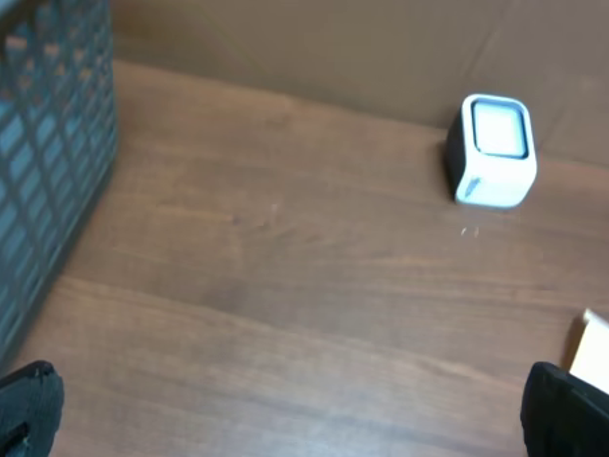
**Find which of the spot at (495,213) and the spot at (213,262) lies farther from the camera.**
the spot at (495,213)

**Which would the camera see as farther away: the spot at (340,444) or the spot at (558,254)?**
the spot at (558,254)

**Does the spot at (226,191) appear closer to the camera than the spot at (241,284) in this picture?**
no

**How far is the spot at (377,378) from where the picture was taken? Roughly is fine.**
402mm

